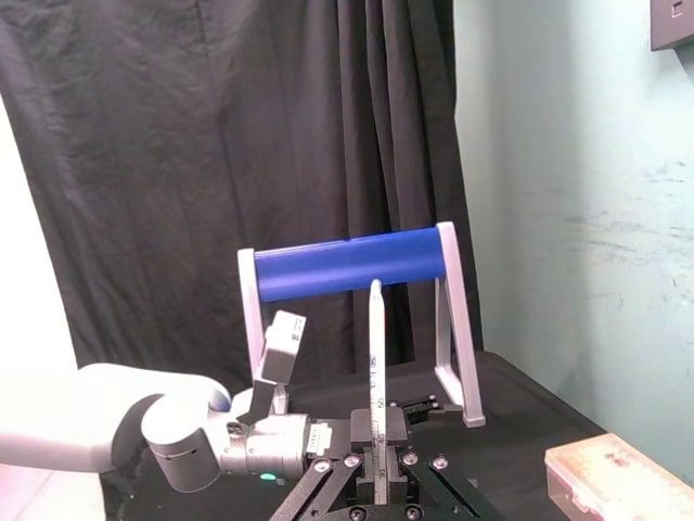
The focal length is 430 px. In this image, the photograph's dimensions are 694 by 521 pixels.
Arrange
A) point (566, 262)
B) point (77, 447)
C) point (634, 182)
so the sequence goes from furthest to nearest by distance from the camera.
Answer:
point (566, 262)
point (634, 182)
point (77, 447)

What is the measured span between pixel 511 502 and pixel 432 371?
1.039ft

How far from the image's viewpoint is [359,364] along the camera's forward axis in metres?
1.167

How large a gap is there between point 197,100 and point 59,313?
2.690 feet

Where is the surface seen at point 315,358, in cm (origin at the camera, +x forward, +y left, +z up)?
(124.5, 10.6, -26.6)

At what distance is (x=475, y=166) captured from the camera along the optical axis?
1.310m

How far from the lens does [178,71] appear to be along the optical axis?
1.213 m

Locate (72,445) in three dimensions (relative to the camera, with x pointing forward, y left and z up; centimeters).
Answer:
(38.6, 25.5, -16.2)

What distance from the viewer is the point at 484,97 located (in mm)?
1191

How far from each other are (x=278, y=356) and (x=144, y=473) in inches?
16.66

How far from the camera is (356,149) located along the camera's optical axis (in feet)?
3.455

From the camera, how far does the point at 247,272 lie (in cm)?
56.8

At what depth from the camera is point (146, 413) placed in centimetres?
39.1

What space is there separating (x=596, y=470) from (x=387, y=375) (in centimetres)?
39.5

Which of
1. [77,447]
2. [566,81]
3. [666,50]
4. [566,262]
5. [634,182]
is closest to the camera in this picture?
[77,447]

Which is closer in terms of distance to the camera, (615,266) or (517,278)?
(615,266)

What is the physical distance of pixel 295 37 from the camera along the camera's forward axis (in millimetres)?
1156

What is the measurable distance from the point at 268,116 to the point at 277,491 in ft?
3.259

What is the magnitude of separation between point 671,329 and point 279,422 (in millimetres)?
708

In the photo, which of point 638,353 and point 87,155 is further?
point 87,155

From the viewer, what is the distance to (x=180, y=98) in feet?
4.022

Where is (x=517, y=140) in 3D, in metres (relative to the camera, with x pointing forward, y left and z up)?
(1.073, -0.420, 0.320)

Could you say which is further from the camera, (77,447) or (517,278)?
(517,278)
